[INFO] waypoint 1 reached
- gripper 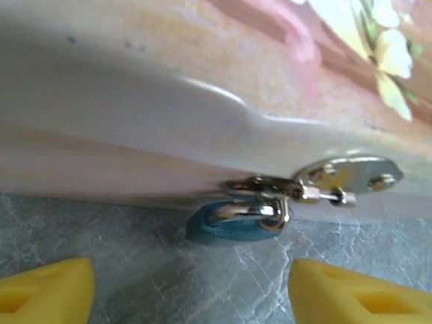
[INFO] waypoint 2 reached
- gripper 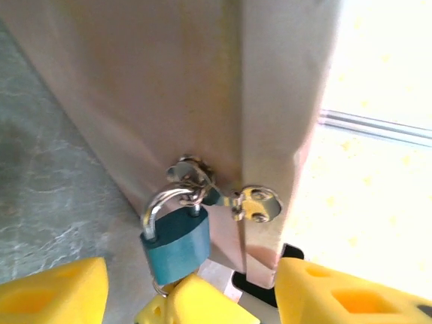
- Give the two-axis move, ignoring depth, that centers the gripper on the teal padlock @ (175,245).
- Slide 0.6 centimeters left and 0.1 centimeters up.
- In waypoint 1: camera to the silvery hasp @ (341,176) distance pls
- That's 5.2 centimeters.
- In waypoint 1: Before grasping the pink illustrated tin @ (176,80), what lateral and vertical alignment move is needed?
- 0.2 centimeters left and 6.6 centimeters up.
